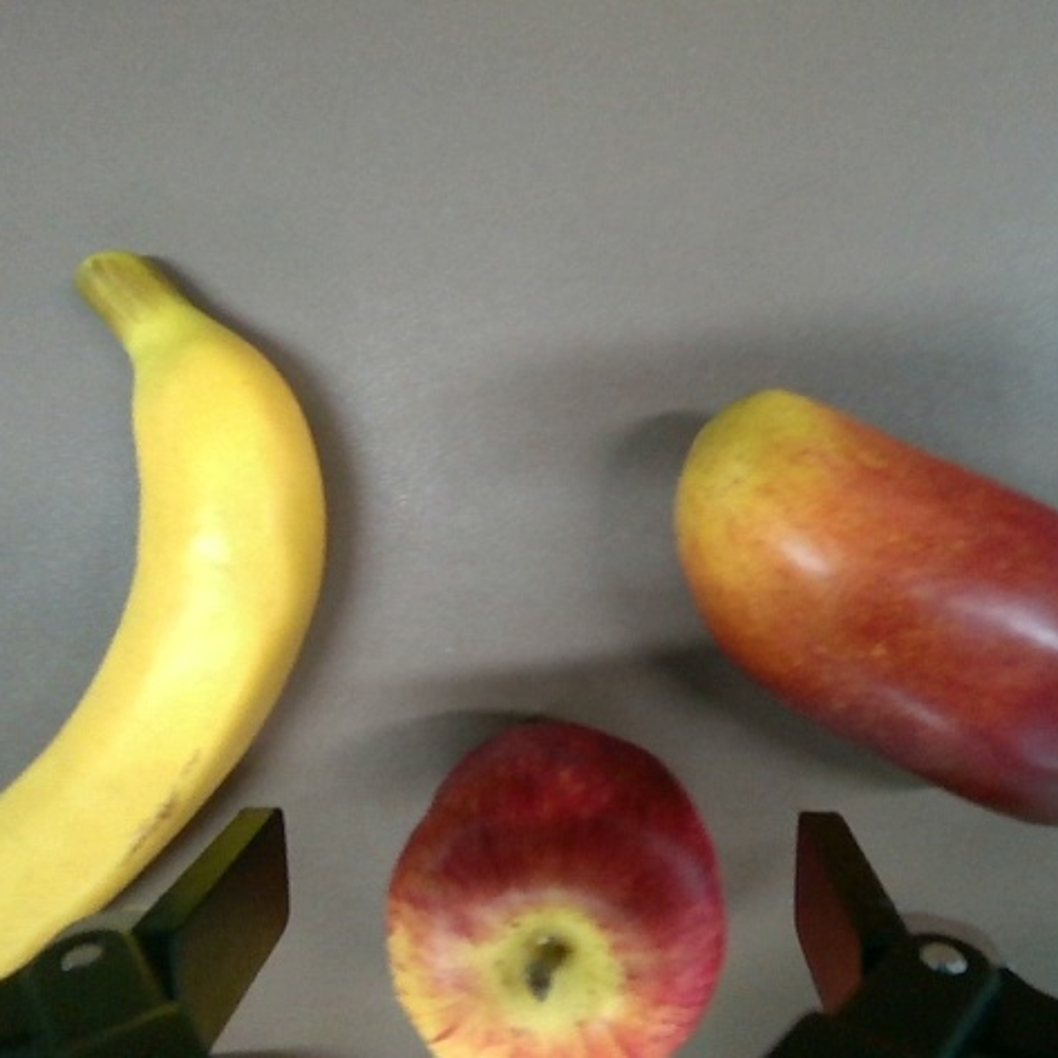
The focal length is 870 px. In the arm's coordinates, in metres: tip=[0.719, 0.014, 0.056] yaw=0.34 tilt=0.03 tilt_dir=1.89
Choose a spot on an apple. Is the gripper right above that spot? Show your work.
Apple: pixel (555, 889)
Where the gripper would land: (541, 858)
Gap right in the image ≈ 0.003 m
Gap up in the image ≈ -0.004 m
Image right, in the arm's axes = (cos(yaw), sin(yaw)) = (cos(0.34), sin(0.34)) = (0.943, 0.333)
Image up, in the arm's axes = (-sin(yaw), cos(yaw)) = (-0.333, 0.943)
Move = gap right · image right + gap up · image up = 0.003 · (0.943, 0.333) + (-0.004) · (-0.333, 0.943) = (0.004, -0.003) m
Target = tip + move = (0.719, 0.014) + (0.004, -0.003) = (0.723, 0.011) m
Distance to move = √(0.004² + (-0.003)²) = 0.005 m
Lined up (within 0.02 m)? 0.005 < 0.02, so yes
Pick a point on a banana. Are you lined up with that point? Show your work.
Banana: pixel (189, 683)
Where the gripper would land: (541, 858)
Gap right in the image ≈ -0.078 m
Gap up in the image ≈ 0.030 m
Image right, in the arm's axes = (cos(yaw), sin(yaw)) = (cos(0.34), sin(0.34)) = (0.943, 0.333)
Image up, in the arm's axes = (-sin(yaw), cos(yaw)) = (-0.333, 0.943)
Move = gap right · image right + gap up · image up = -0.078 · (0.943, 0.333) + 0.030 · (-0.333, 0.943) = (-0.084, 0.002) m
Target = tip + move = (0.719, 0.014) + (-0.084, 0.002) = (0.635, 0.016) m
Distance to move = √((-0.084)² + 0.002²) = 0.084 m
Lined up (within 0.02 m)? 0.084 ≥ 0.02, so no
